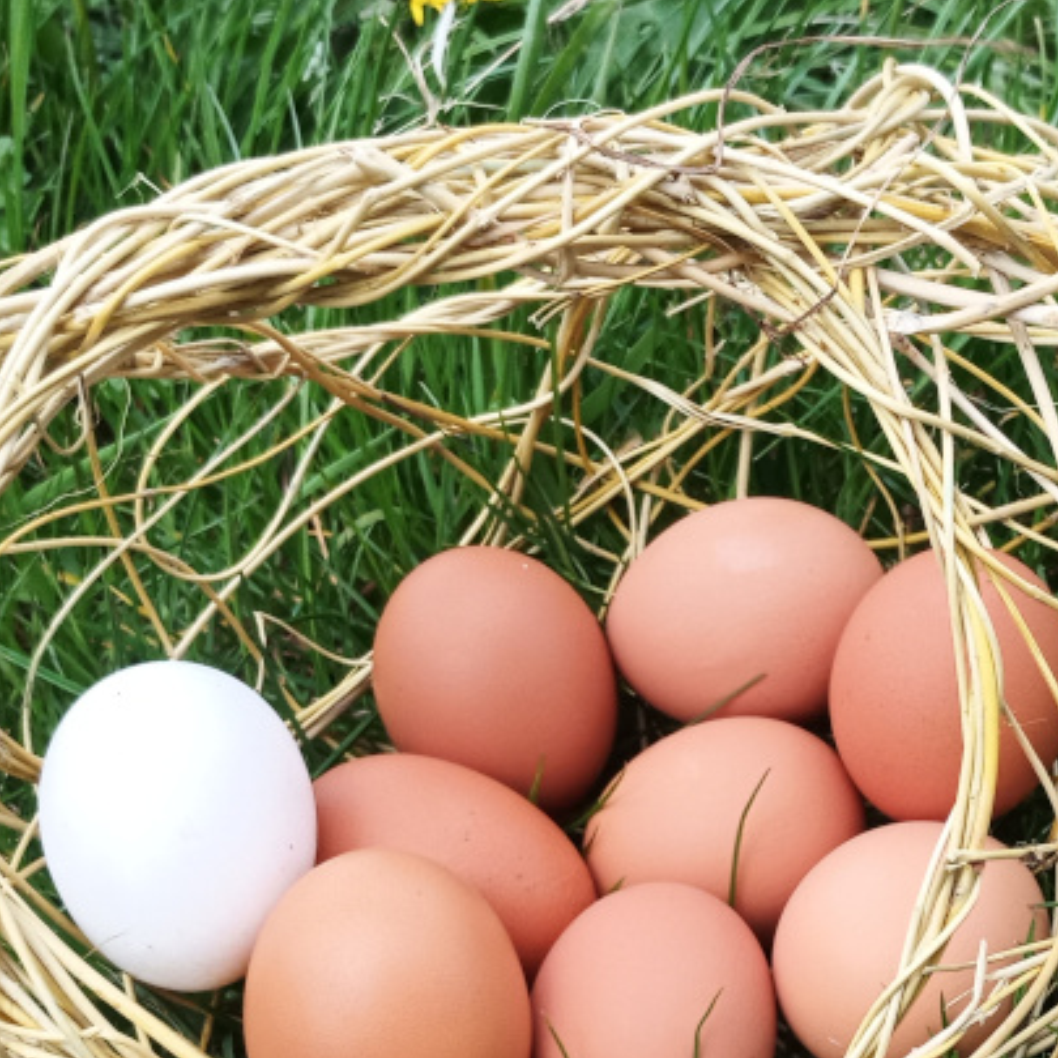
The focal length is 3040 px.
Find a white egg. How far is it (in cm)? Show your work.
Pixel: (173, 821)
Endpoints: (163, 659), (184, 993)
Span in pixels = sqrt((184 - 163)**2 + (993 - 659)**2) = 335 px
Physical span ~ 5.7 cm
Depth = focal length * physical span / span in pixels = 3040 * 5.7 / 335 = 51.7 cm
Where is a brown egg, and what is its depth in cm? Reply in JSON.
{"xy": [387, 1009], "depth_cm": 50.9}
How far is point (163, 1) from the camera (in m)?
0.701
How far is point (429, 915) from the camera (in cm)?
51.7
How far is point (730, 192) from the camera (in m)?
0.488
